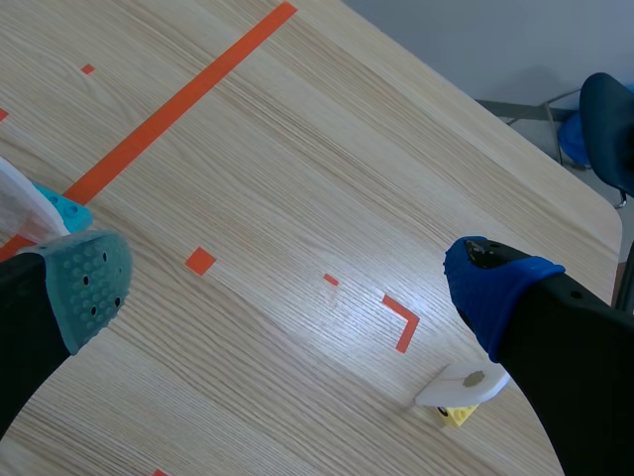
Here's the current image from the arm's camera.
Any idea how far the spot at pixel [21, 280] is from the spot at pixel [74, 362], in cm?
approx. 25.1 centimeters
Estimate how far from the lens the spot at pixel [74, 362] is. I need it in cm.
approx. 28.2 centimeters
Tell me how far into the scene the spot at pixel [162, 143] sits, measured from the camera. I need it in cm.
approx. 36.1 centimeters
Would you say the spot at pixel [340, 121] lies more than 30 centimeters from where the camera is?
yes
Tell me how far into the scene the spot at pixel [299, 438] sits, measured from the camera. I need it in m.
approx. 0.314 meters
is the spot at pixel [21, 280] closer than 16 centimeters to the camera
yes
